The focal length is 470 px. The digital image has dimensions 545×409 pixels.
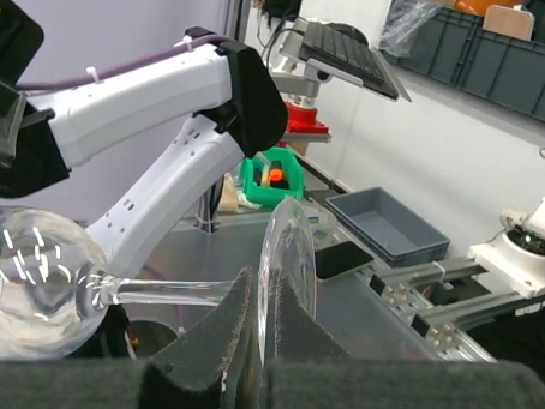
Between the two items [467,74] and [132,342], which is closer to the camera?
[132,342]

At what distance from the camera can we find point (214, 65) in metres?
0.45

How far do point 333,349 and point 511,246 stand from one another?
0.93m

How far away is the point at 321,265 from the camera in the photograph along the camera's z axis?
0.83 metres

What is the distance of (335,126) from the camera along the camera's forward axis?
3.33 meters

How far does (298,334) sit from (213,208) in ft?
2.63

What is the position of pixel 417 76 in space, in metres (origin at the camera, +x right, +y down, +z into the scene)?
(0.828, -0.734, 2.682)

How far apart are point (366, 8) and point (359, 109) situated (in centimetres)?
61.5

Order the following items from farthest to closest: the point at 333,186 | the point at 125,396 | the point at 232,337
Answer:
1. the point at 333,186
2. the point at 232,337
3. the point at 125,396

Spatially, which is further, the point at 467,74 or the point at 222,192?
the point at 467,74

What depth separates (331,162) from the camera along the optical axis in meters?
3.40

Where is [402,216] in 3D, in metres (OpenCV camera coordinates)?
(0.781, 0.072, 2.793)

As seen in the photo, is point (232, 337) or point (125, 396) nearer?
point (125, 396)

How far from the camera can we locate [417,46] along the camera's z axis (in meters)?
2.56

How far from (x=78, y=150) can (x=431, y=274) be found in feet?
2.22

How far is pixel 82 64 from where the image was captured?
27.03 inches

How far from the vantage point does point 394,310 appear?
0.78 meters

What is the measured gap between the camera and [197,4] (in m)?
0.72

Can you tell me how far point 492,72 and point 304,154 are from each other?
1666mm

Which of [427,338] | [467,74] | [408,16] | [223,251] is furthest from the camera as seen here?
[408,16]

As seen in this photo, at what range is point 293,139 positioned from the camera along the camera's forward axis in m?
1.47

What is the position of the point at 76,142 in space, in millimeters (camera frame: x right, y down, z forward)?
(-162, -52, 396)

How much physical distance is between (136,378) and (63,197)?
32.36 inches
